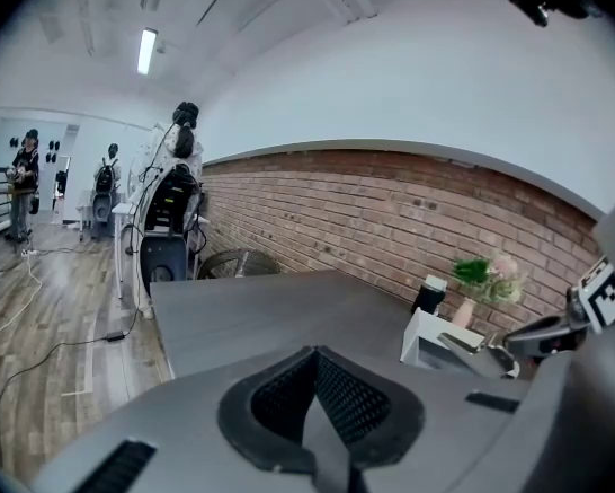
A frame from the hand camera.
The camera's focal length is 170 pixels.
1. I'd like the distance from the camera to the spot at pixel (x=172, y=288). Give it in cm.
30.6 centimeters
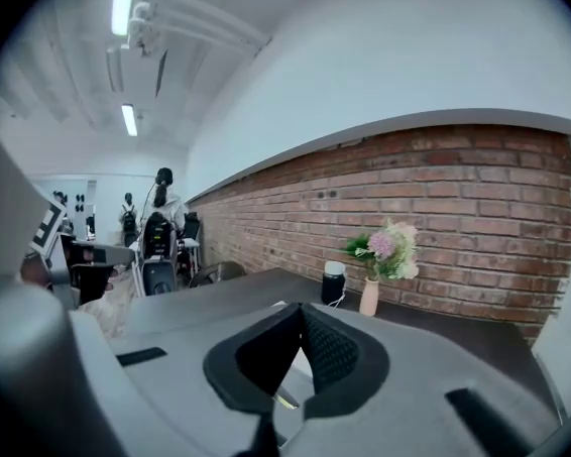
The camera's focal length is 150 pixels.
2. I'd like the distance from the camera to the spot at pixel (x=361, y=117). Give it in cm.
43.2 centimeters
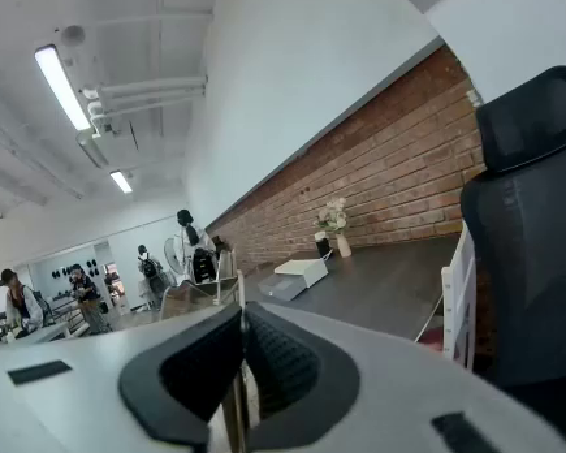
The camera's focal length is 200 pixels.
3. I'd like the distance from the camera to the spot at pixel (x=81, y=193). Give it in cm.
317.6 centimeters
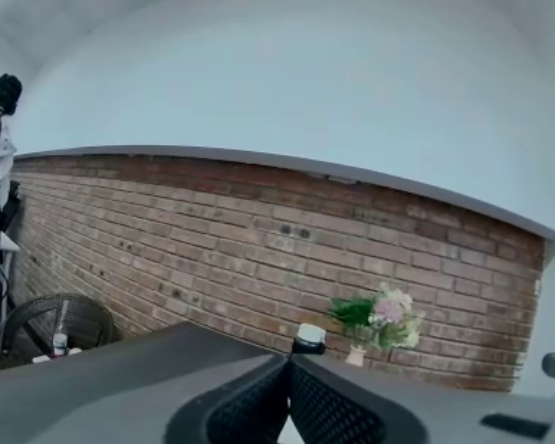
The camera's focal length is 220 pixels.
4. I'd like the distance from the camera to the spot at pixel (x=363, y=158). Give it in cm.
66.1 centimeters
